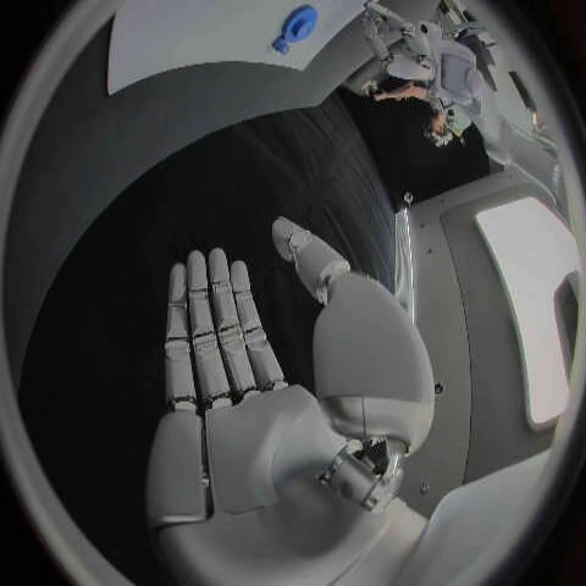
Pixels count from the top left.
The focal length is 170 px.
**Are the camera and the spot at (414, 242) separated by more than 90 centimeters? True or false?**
true

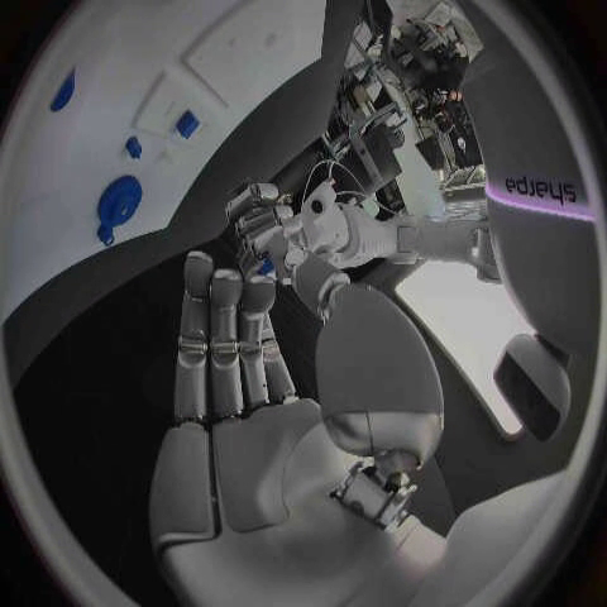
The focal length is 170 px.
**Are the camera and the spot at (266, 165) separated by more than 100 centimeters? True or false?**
false

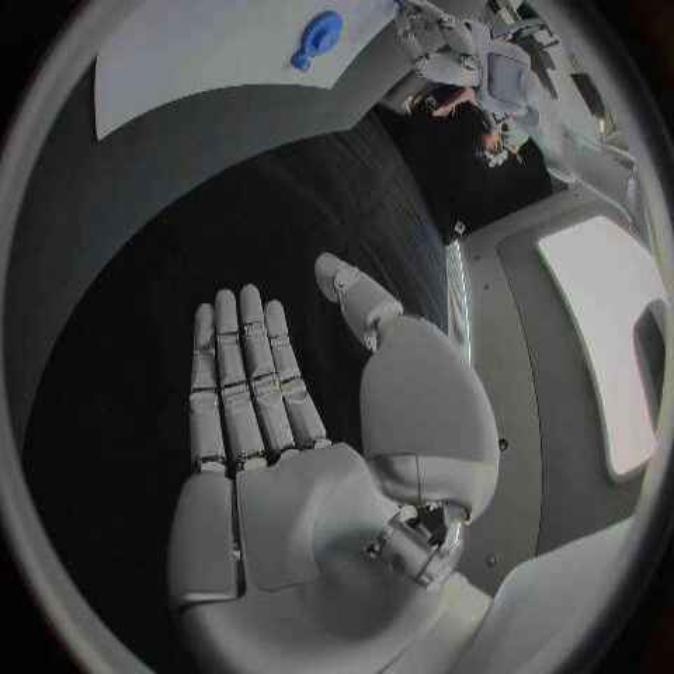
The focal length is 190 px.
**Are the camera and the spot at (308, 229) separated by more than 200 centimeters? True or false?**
false

